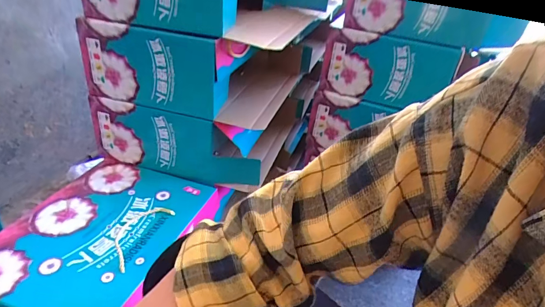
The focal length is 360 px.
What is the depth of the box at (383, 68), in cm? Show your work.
Edges: (323, 56), (454, 78)
Physical size ≈ 27.6 cm
Size in pixels = √((454 - 323)² + (78 - 56)²) = 133 px
Distance = focal length · physical size / size in pixels = 360 · 27.6 / 133 = 74.7 cm
